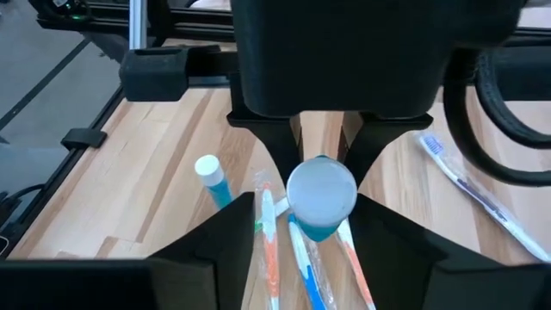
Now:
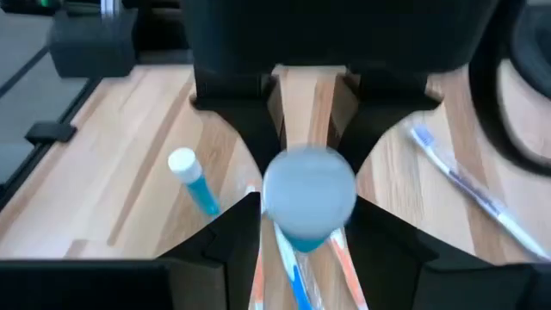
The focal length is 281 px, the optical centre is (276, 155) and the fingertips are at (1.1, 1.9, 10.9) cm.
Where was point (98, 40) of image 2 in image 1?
[158, 72]
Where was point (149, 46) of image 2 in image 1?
[195, 74]
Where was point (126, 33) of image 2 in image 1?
[181, 67]
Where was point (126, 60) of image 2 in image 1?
[179, 87]
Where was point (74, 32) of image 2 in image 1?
[140, 66]
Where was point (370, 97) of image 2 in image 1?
[372, 119]
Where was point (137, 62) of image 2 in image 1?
[187, 87]
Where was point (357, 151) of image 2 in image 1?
[362, 160]
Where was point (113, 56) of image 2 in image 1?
[168, 83]
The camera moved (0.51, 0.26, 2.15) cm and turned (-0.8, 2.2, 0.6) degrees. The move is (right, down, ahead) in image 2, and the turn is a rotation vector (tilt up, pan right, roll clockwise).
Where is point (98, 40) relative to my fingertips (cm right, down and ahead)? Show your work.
In image 1: (158, 72)
Lens distortion: small
Without the rotation = (158, 72) rotated by (0.8, -2.2, -0.6) degrees = (144, 68)
Parallax in x = 144 - 98 = 46 px
Pixels from centre = 144 - 276 = -132 px
Depth = (focal length * move right - pixels from centre * move ahead) / parallax = (281 * 0.51 - (-132) * 2.15) / 46 = (143.31 - (-283.8)) / 46 = 427.11 / 46 = 9.3 cm
Right of the camera = (x - centre x) * depth / focal length = (98 - 276) * 9.3 / 281 = -5.9 cm
Down from the camera = (y - centre y) * depth / focal length = (40 - 155) * 9.3 / 281 = -3.8 cm
Offset = (right, down, depth) - fingertips = (-5.9, -3.8, 9.3) - (1.1, 1.9, 10.9) = (-7.0, -5.7, -1.6) cm
If I closed now, would that point be between the fingertips? no
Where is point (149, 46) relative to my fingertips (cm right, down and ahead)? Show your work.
In image 1: (195, 74)
Lens distortion: small
Without the rotation = (195, 74) rotated by (0.8, -2.2, -0.6) degrees = (182, 70)
Parallax in x = 182 - 149 = 33 px
Pixels from centre = 182 - 276 = -94 px
Depth = (focal length * move right - pixels from centre * move ahead) / parallax = (281 * 0.51 - (-94) * 2.15) / 33 = (143.31 - (-202.1)) / 33 = 345.41 / 33 = 10.5 cm
Right of the camera = (x - centre x) * depth / focal length = (149 - 276) * 10.5 / 281 = -4.7 cm
Down from the camera = (y - centre y) * depth / focal length = (46 - 155) * 10.5 / 281 = -4.1 cm
Offset = (right, down, depth) - fingertips = (-4.7, -4.1, 10.5) - (1.1, 1.9, 10.9) = (-5.8, -6.0, -0.4) cm
If I closed now, would that point be between the fingertips? no
